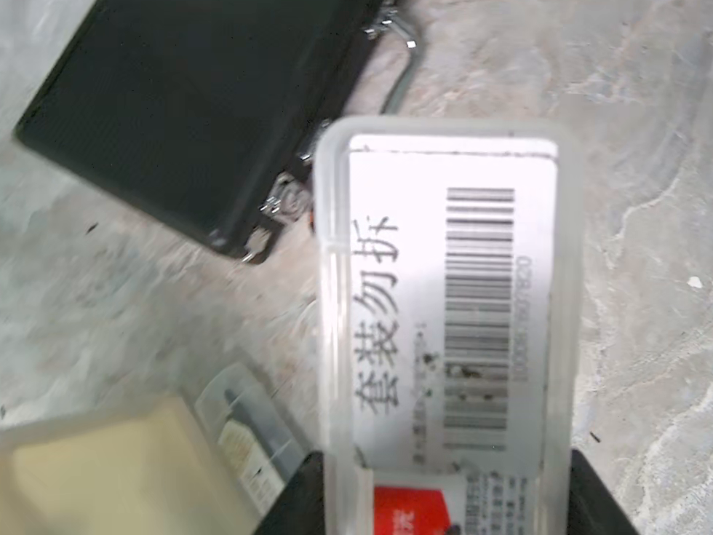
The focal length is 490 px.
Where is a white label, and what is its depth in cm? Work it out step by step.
Pixel: (452, 202)
Opposite edges: (443, 471), (453, 137)
Apparent size = √((453 − 443)² + (471 − 137)²) = 334 px
Actual size ≈ 5.1 cm
Distance = focal length × actual size ÷ apparent size = 490 × 5.1 ÷ 334 = 7.5 cm
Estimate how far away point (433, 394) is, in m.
0.080
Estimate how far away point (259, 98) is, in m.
0.342
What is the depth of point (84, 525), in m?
0.235
